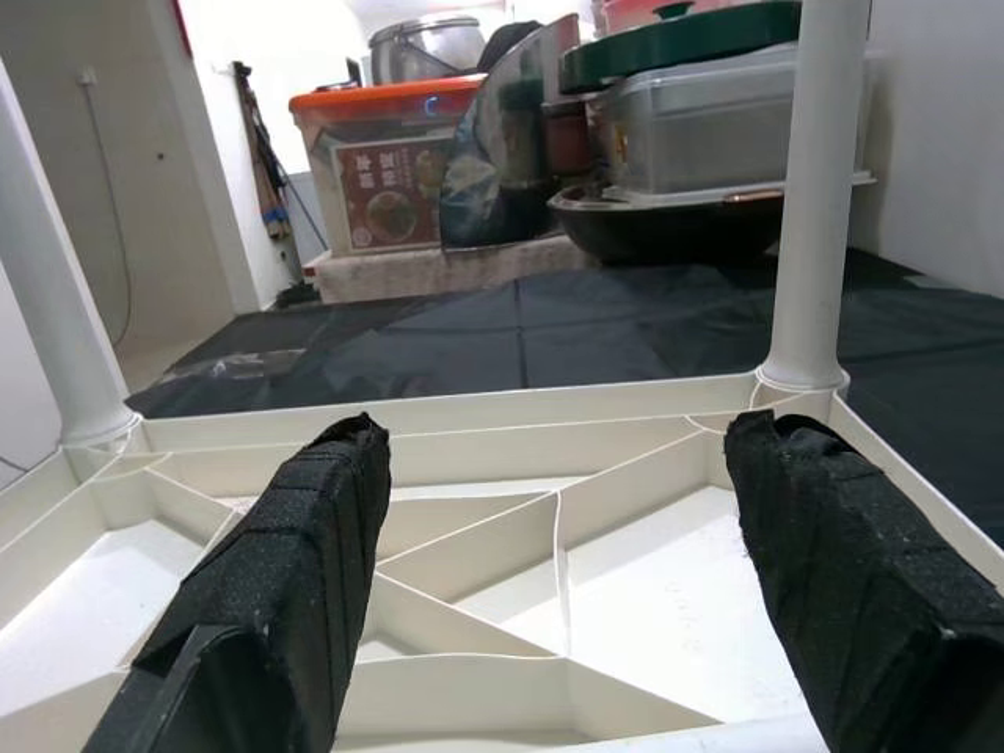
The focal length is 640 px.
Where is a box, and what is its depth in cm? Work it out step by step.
Location: (378, 141)
Endpoints: (385, 86), (402, 248)
Apparent size = √((402 − 385)² + (248 − 86)²) = 163 px
Actual size ≈ 28.2 cm
Depth = focal length × actual size / apparent size = 640 × 28.2 / 163 = 110.7 cm
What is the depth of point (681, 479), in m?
0.35
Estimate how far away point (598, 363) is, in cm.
56.8
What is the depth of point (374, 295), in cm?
119.9
